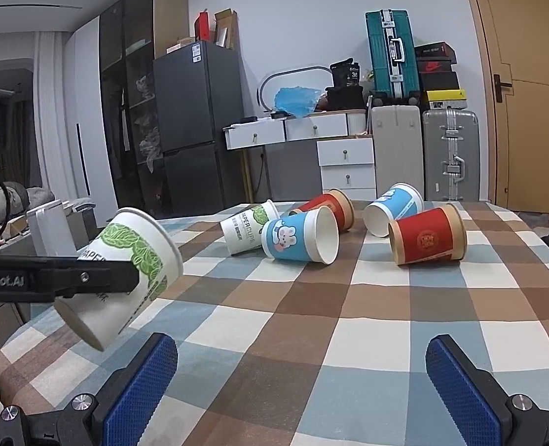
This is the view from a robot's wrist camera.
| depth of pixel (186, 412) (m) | 0.18 |
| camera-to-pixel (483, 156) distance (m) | 1.85 |
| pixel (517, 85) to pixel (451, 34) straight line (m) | 0.63 |
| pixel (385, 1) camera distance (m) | 1.77 |
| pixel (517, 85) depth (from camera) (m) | 1.57 |
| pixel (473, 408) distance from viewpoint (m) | 0.06 |
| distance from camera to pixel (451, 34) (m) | 1.67 |
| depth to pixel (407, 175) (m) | 1.70 |
